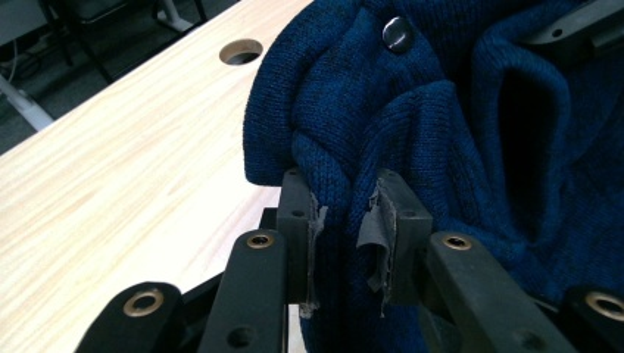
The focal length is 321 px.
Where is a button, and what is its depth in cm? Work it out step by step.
Position in the image: (397, 33)
Endpoints: (387, 23), (410, 46)
Size in pixels = √((410 - 387)² + (46 - 23)²) = 33 px
True size ≈ 1.2 cm
Distance from the camera = focal length × true size / size in pixels = 321 × 1.2 / 33 = 11.7 cm
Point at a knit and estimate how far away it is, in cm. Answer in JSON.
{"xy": [342, 214], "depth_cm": 8.8}
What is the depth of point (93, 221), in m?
0.25
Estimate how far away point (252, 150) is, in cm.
10.9
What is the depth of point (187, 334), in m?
0.06
